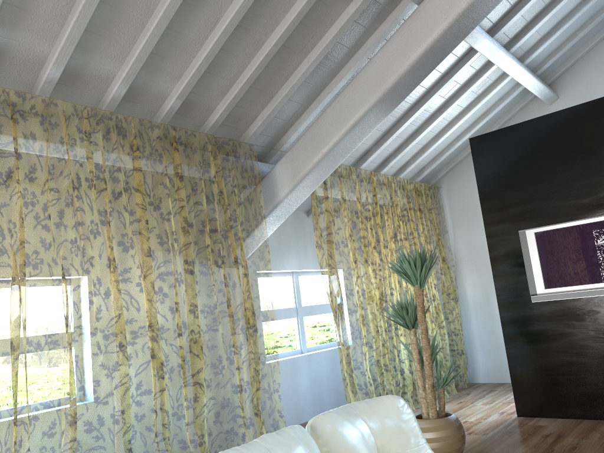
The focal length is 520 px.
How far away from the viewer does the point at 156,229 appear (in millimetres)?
8819

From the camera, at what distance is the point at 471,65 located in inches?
204

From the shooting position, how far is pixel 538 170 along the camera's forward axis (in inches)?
183

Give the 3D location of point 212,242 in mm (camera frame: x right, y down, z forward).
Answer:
(-1562, 273, 9144)

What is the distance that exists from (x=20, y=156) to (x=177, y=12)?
5.49m

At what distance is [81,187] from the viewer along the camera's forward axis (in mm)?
8164

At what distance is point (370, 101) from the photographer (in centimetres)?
392

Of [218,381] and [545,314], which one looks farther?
[218,381]

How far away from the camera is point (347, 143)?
4202mm

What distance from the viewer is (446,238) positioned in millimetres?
14133

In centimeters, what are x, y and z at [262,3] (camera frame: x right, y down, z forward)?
(-26, -146, 342)

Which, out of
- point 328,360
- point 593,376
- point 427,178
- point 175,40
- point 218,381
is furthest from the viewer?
point 218,381

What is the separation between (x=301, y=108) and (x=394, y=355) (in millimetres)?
8312

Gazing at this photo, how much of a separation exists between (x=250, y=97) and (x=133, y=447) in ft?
18.7

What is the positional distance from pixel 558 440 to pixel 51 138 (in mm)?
7841

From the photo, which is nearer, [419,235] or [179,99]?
[179,99]

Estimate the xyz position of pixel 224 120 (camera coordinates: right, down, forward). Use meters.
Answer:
(-0.62, -0.85, 4.19)

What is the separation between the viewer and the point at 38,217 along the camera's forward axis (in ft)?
26.7

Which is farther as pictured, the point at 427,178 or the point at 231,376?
the point at 231,376

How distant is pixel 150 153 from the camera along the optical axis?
348 inches

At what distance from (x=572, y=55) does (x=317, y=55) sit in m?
3.64

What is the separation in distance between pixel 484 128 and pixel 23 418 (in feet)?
22.1

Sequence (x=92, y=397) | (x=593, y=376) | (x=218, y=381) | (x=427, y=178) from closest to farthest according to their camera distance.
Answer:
1. (x=593, y=376)
2. (x=427, y=178)
3. (x=92, y=397)
4. (x=218, y=381)
